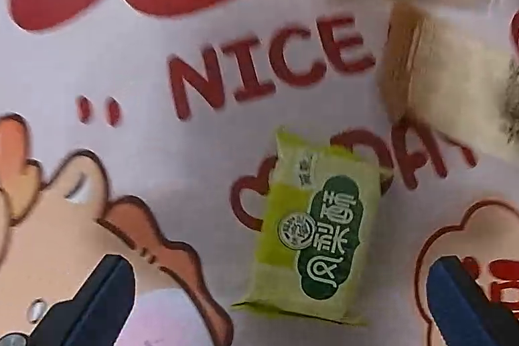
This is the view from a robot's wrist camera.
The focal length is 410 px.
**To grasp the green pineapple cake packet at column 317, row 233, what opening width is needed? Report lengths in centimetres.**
About 3.9 centimetres.

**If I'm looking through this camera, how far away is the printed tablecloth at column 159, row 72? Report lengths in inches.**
About 6.9 inches from the camera.

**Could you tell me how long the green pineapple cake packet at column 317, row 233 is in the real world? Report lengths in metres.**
Estimated 0.062 metres.

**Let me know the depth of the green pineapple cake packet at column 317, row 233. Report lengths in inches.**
Looks like 5.5 inches.

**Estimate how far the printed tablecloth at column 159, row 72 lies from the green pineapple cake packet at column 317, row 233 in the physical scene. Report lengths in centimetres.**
It's about 9.7 centimetres.

